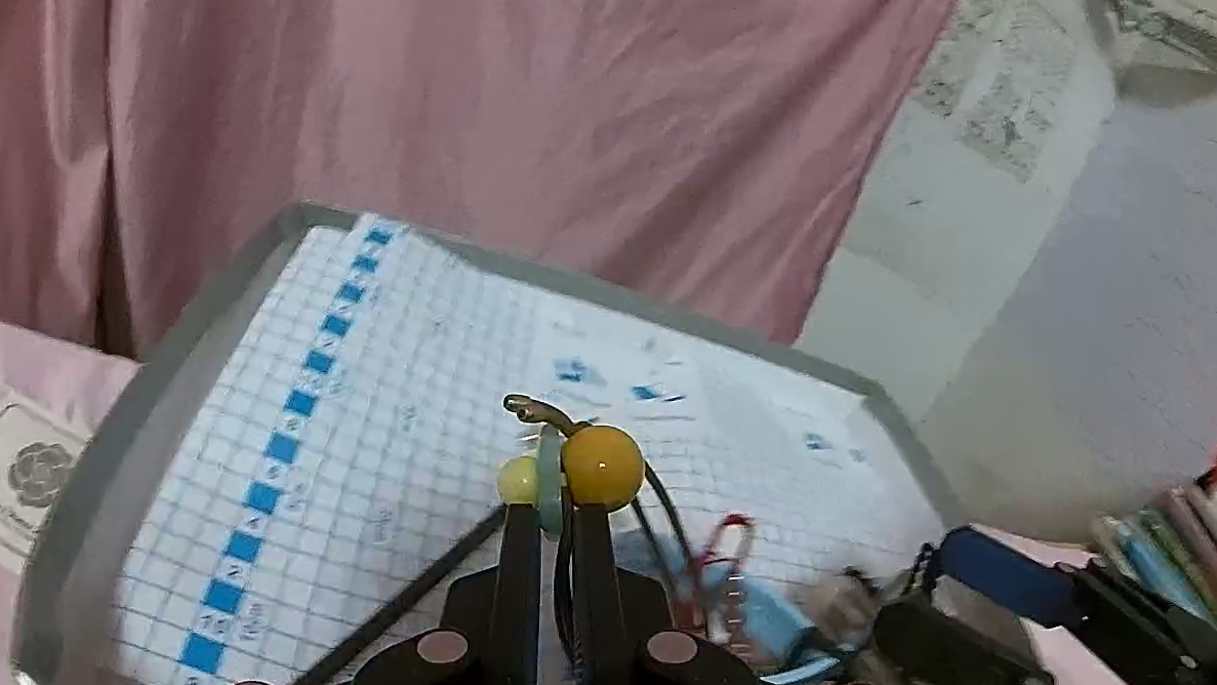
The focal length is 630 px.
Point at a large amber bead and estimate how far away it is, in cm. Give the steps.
Pixel: (601, 467)
Edges: (565, 469), (645, 469)
Apparent size = 645 - 565 = 80 px
Physical size: about 1.6 cm
Distance from the camera = focal length * physical size / apparent size = 630 * 1.6 / 80 = 12.6 cm
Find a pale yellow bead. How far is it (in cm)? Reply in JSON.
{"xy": [516, 481], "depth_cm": 12.9}
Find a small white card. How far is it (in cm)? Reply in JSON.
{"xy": [17, 481], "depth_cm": 13.9}
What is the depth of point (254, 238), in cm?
23.4
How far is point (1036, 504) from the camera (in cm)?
81.2
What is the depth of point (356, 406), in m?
0.215
